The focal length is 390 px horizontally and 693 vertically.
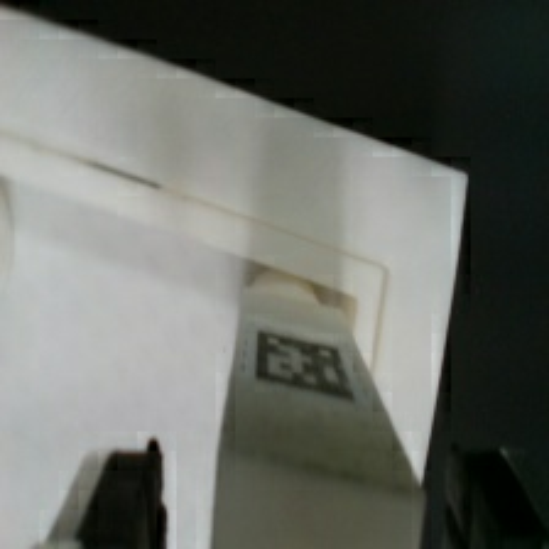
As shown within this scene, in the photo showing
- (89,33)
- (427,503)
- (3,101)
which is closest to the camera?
(3,101)

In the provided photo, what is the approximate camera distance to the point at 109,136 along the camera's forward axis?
11.3cm

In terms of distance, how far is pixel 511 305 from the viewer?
0.149m

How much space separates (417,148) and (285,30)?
5.4 cm

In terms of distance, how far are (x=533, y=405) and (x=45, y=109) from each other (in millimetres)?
182

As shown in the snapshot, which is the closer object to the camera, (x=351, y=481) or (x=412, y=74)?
(x=351, y=481)

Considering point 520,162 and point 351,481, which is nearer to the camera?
point 351,481

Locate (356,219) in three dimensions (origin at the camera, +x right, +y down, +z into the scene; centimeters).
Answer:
(2.4, -0.9, 11.7)

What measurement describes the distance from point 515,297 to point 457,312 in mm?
23

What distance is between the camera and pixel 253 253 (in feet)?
0.382

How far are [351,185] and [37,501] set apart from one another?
13.5 centimetres

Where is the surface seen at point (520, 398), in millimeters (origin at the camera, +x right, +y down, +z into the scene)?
(95, 28, 153)

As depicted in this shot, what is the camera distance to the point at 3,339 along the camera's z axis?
0.142m

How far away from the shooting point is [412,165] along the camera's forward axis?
0.116 m

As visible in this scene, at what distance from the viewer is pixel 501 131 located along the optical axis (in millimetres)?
143

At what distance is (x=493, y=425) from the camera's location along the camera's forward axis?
0.154 meters

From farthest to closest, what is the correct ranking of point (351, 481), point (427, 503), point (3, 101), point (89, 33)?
point (427, 503)
point (89, 33)
point (3, 101)
point (351, 481)

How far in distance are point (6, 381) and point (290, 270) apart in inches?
4.33

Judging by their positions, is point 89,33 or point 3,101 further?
point 89,33

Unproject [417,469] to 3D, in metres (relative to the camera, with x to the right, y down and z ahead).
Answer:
(0.045, 0.036, 0.124)

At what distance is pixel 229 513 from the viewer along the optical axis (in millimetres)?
65

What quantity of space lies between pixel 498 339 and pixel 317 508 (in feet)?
0.381

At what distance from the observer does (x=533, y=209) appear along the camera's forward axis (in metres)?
0.146
